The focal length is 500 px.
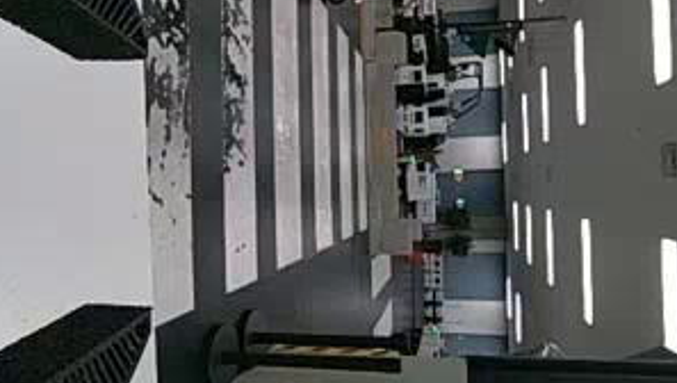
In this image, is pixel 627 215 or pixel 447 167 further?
pixel 447 167

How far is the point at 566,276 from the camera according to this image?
7.05m

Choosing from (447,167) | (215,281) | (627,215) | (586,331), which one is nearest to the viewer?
(215,281)

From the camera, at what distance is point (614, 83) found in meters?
4.86

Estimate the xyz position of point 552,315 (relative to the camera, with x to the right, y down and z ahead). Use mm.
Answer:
(3429, 1993, 8019)

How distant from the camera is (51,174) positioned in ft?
1.63

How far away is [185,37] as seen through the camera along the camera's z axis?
7.169ft

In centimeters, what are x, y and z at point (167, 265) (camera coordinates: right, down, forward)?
(-70.3, 30.5, 202.6)

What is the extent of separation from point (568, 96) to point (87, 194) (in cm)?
714.8

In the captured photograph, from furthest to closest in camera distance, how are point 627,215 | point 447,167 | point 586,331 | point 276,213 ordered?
point 447,167
point 586,331
point 627,215
point 276,213

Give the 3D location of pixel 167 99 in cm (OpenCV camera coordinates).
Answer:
(-71.4, -38.6, 204.2)

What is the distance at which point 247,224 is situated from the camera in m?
2.81

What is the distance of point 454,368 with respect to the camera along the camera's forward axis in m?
2.75

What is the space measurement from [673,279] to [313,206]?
272.7 centimetres

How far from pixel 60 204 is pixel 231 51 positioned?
2287 millimetres

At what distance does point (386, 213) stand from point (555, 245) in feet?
9.41

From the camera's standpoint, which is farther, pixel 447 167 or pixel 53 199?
pixel 447 167

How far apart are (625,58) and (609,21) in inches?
24.23

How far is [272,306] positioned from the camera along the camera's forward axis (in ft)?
10.34

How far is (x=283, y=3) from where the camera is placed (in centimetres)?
349.7

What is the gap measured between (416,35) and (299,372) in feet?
23.99

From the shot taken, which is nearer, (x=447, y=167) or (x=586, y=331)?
(x=586, y=331)

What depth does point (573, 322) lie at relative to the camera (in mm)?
6687
